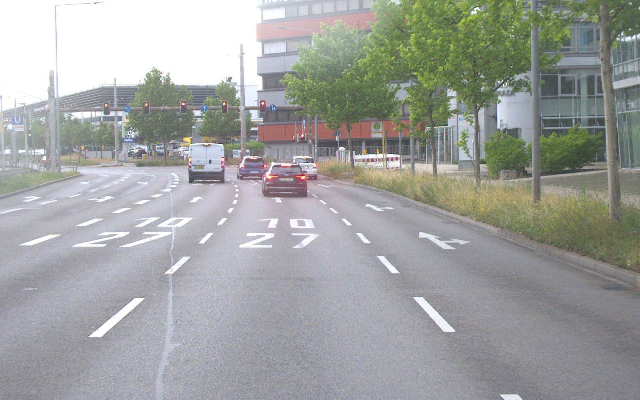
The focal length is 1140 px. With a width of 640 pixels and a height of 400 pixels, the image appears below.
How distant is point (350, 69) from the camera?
74985mm

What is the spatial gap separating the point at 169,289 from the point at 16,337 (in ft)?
14.1

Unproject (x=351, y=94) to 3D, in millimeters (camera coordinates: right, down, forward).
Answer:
(2147, -6481, 73352)

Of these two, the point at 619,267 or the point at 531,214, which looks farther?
the point at 531,214

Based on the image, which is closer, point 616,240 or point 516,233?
point 616,240

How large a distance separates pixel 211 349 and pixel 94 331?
4.96 ft

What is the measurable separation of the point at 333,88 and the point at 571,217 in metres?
52.0

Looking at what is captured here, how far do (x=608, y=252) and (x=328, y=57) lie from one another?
186 ft

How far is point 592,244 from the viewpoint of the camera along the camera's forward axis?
1881 centimetres

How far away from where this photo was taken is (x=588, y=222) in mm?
20881

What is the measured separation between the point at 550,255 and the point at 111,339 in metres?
11.8

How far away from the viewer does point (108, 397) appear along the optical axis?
7.77 meters

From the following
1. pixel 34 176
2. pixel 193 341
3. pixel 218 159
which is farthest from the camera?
pixel 218 159

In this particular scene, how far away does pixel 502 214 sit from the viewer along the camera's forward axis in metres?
28.3

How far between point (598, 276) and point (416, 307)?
491 centimetres

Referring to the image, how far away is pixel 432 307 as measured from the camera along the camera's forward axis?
41.9 ft

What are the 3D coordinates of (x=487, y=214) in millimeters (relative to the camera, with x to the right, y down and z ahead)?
(4432, 493, 29812)

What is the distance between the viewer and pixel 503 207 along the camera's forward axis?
95.4 ft

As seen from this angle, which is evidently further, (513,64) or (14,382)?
(513,64)

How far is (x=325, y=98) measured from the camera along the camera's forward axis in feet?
238

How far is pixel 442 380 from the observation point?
27.6ft

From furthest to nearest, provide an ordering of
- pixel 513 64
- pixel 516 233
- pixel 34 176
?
pixel 34 176 > pixel 513 64 > pixel 516 233

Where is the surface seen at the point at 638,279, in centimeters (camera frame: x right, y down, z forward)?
(442, 115, 1573)
